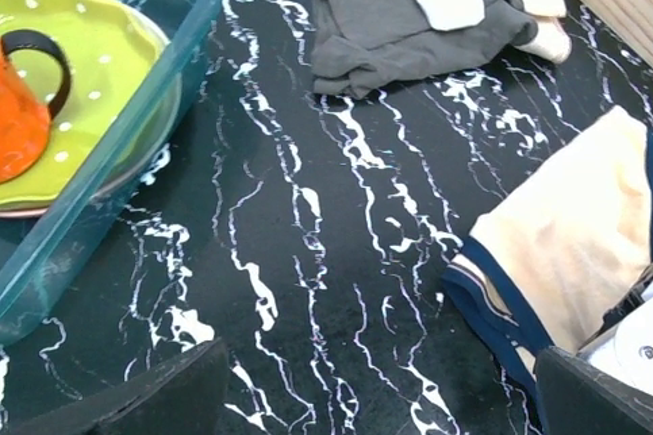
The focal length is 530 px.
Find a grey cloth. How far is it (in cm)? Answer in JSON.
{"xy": [376, 39], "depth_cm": 44.8}
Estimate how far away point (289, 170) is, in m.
0.408
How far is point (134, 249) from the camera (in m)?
0.378
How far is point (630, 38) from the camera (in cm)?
46.9
